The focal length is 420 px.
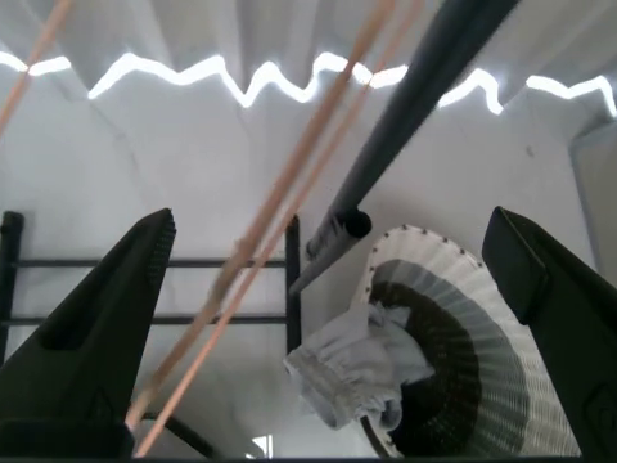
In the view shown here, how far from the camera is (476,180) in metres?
1.231

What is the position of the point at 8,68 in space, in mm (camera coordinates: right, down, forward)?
(-838, -454, 1117)

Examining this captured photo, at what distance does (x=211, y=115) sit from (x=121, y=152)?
267 millimetres

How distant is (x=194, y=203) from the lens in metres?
1.111

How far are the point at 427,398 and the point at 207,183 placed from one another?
2.605ft

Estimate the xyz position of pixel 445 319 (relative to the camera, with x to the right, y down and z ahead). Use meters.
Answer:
(0.323, 0.208, 0.983)

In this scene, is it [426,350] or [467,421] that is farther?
[426,350]

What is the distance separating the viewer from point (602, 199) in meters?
1.192

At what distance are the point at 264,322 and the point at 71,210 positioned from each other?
0.586m

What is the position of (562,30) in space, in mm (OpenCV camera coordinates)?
(630, -500, 1027)

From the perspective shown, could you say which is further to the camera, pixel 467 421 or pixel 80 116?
pixel 80 116

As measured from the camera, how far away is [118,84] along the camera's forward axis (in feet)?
3.765

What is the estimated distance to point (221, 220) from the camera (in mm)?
1111

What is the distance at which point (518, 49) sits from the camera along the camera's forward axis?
1.104 metres

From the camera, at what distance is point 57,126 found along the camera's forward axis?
1104 mm

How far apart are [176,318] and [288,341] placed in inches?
11.42

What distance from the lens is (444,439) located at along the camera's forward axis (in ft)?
3.079

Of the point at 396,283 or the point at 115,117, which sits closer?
the point at 396,283

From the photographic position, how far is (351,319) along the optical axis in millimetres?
652

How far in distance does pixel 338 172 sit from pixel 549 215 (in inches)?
25.46

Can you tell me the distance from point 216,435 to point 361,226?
2.766ft
